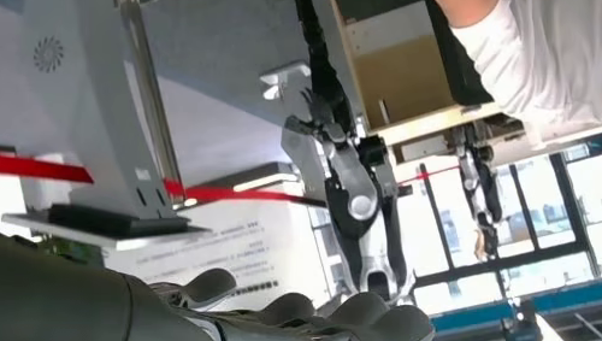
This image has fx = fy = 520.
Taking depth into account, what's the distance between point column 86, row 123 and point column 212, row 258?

Approximately 661.4 cm.

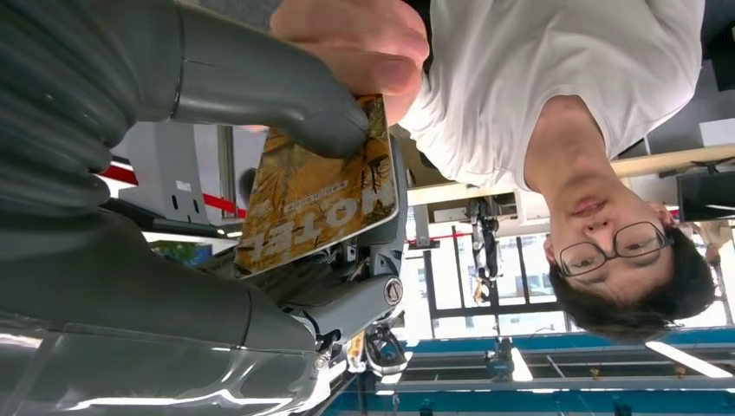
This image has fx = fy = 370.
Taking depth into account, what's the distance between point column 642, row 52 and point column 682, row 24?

Approximately 6.7 cm.

